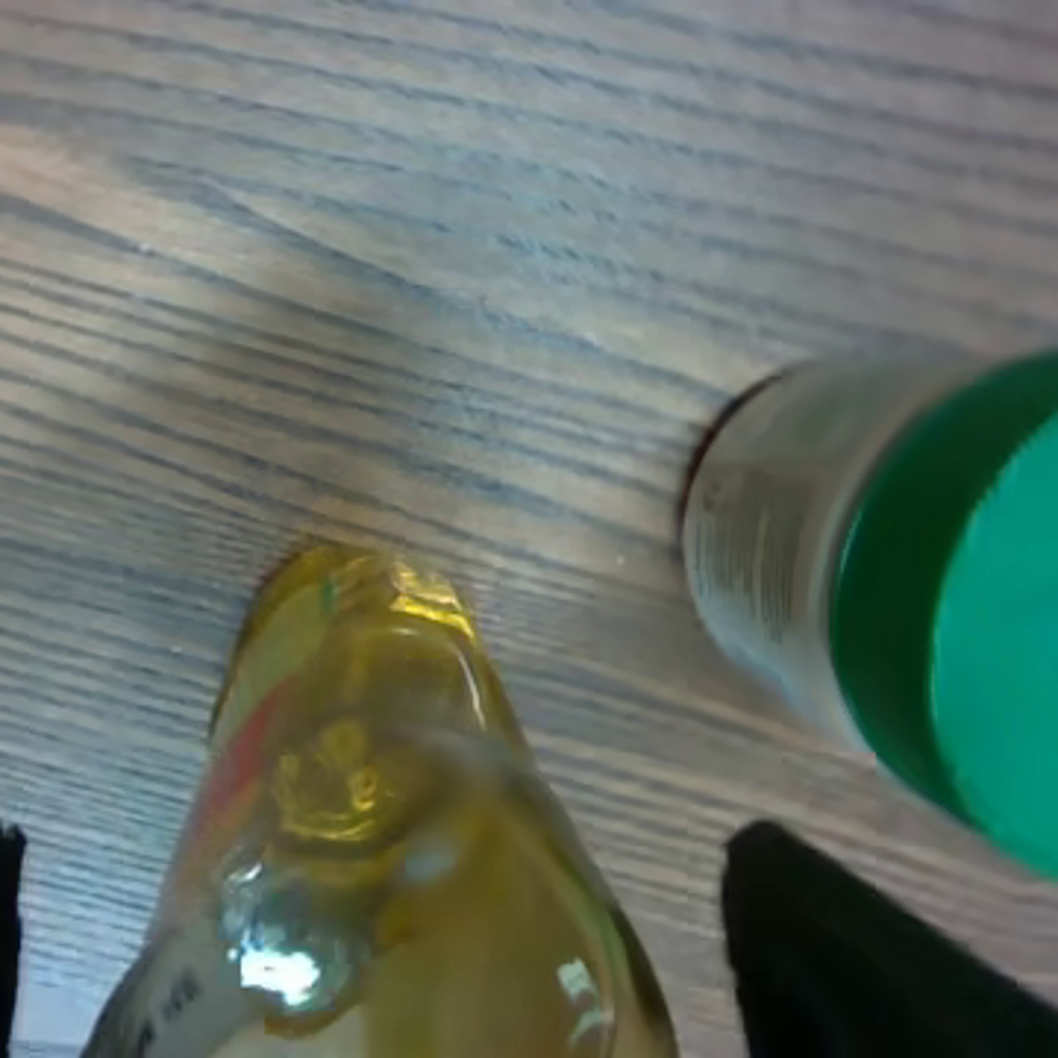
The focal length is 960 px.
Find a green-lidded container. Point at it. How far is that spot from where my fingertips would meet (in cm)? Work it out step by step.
Where the fingertips would meet: pixel (395, 875), depth ≈ 9.5 cm
Green-lidded container: pixel (1015, 548), depth ≈ 10.4 cm
Forward = object depth − fingertip depth = 10.4 − 9.5 = 0.9 cm
Right of the fingertips ≈ 6.8 cm
Down from the fingertips ≈ -3.2 cm
Distance = √(forward² + right² + down²) = √(0.9² + 6.8² + (-3.2)²) = 7.6 cm
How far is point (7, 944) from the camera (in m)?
0.094
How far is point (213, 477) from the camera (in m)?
0.181
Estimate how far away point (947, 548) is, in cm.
10.5
